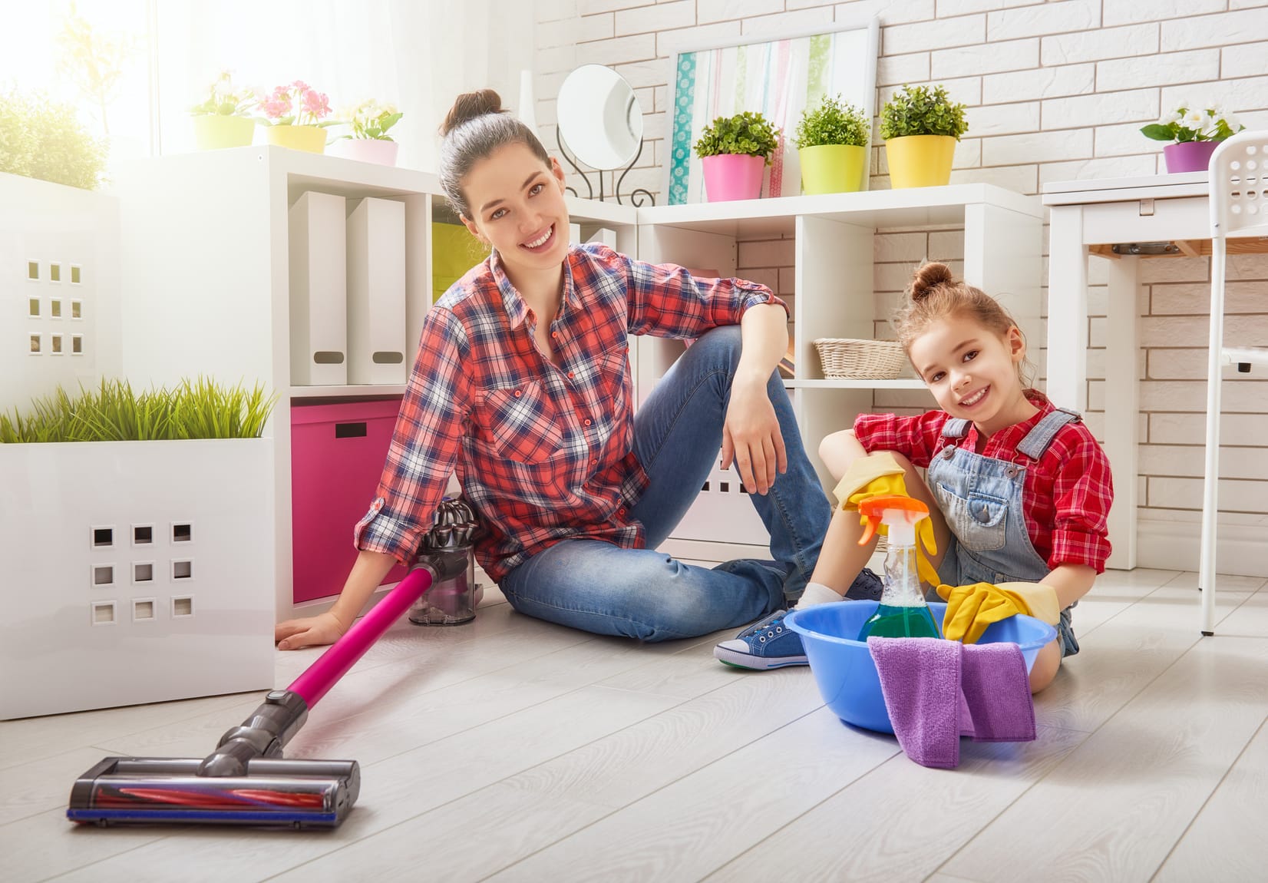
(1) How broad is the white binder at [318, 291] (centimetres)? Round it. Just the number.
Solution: 9
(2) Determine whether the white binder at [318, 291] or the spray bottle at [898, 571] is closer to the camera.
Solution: spray bottle
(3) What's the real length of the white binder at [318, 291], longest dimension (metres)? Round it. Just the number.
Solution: 0.31
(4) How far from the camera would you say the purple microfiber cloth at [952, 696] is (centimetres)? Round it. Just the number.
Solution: 218
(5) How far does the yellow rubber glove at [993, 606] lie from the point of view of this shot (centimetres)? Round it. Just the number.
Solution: 236
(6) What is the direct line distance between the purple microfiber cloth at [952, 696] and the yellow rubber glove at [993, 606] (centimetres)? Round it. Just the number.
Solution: 22
